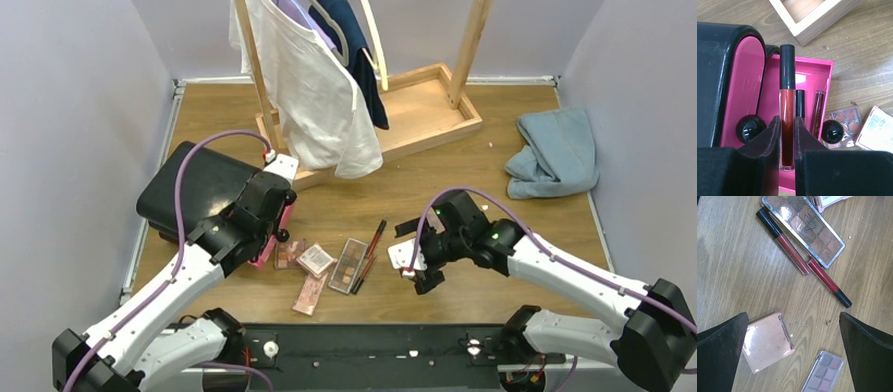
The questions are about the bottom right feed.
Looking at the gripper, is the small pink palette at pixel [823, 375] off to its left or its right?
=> Right.
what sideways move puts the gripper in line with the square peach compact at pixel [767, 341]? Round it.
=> Left by 4 cm.
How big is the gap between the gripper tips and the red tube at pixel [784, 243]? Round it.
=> Roughly 11 cm.
